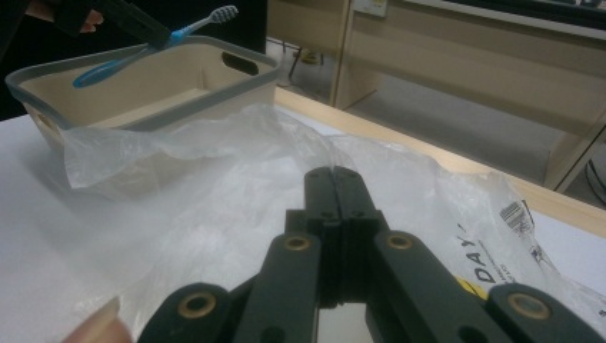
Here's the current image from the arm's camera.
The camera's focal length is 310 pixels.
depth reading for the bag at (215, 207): 324 millimetres
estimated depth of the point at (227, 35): 1283 millimetres
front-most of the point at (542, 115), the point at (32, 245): The point at (32, 245)
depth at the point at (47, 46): 813 millimetres
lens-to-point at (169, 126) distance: 310 millimetres
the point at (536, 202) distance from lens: 409 millimetres
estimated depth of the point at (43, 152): 374 millimetres
